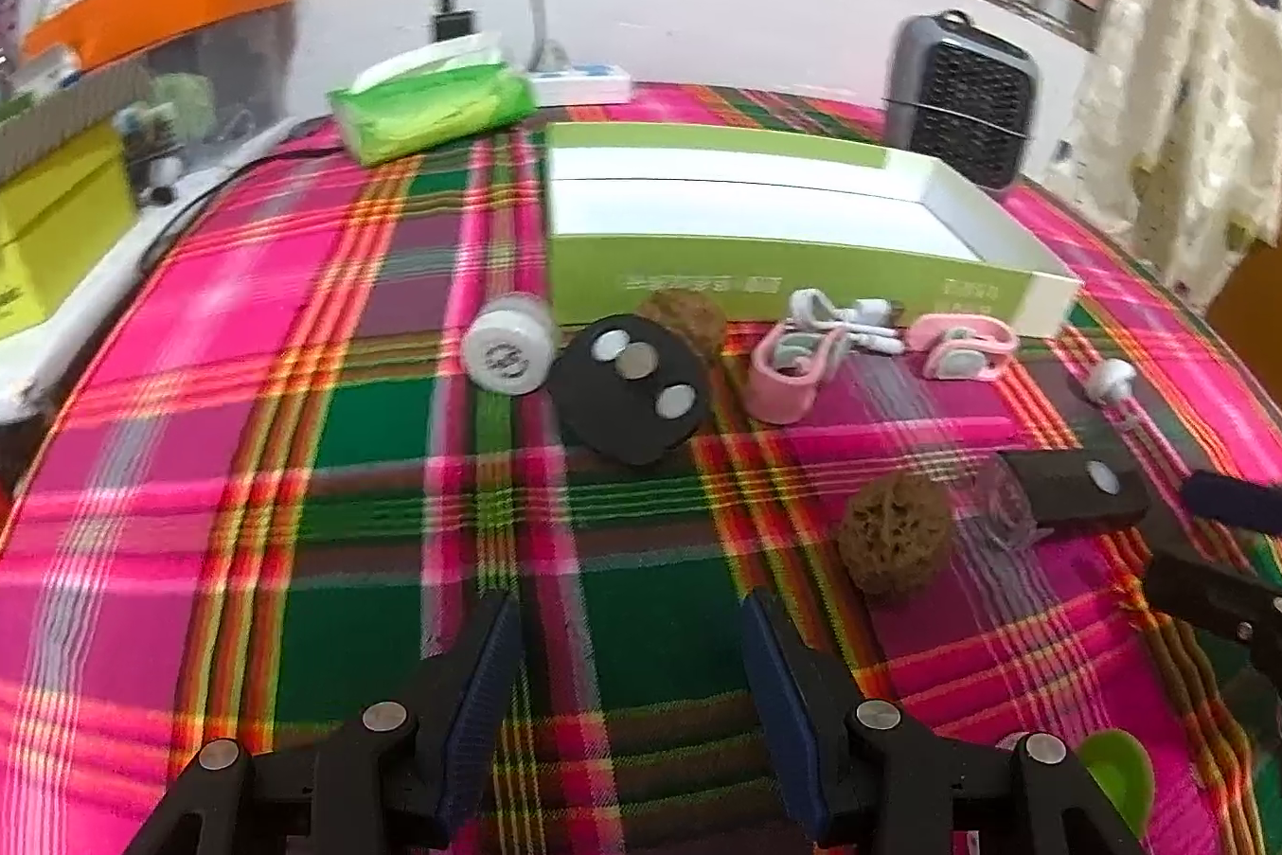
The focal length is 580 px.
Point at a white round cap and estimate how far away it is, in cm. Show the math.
Location: (506, 356)
Opposite edges: (498, 393), (522, 294)
Size in the image = sqrt((522 - 498)**2 + (393 - 294)**2) = 102 px
Actual size ~ 3.1 cm
Distance from the camera = focal length * actual size / size in the image = 580 * 3.1 / 102 = 17.6 cm
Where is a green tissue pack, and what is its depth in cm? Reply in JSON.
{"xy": [431, 105], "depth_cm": 33.1}
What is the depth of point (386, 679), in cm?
11.5
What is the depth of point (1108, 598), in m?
0.133
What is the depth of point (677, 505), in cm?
15.3
